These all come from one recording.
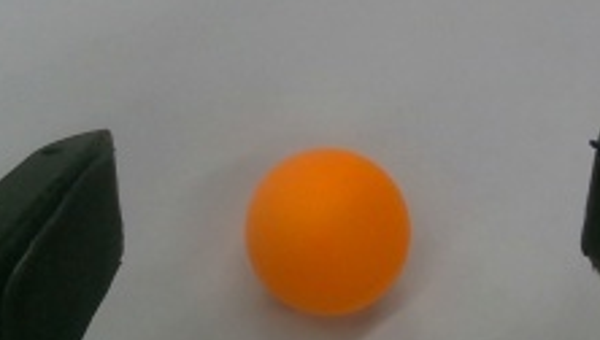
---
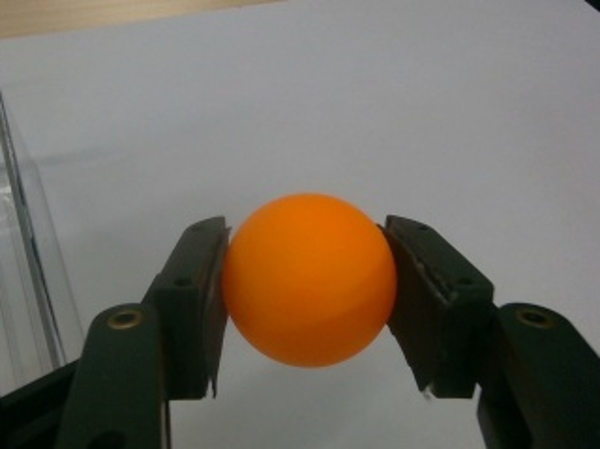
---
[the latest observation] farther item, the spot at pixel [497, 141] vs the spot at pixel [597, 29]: spot at pixel [597, 29]
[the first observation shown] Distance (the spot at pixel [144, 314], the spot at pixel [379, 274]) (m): 0.06
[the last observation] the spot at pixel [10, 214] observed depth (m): 0.19
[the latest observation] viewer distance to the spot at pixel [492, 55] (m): 0.38
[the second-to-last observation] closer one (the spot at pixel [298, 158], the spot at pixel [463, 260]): spot at pixel [298, 158]
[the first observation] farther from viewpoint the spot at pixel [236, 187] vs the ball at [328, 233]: spot at pixel [236, 187]
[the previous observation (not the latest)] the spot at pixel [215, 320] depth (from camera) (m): 0.15
